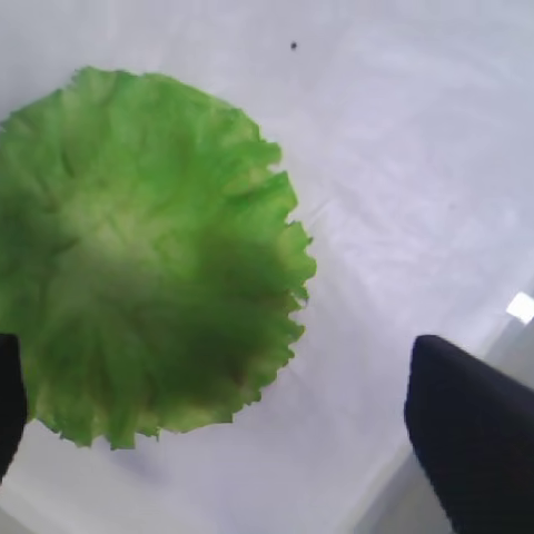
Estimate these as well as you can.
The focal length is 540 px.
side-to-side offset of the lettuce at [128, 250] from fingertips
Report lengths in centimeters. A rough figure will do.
3 cm left
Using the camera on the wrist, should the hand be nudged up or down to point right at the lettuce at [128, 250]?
Up
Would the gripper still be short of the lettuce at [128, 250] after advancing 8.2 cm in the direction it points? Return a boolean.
False
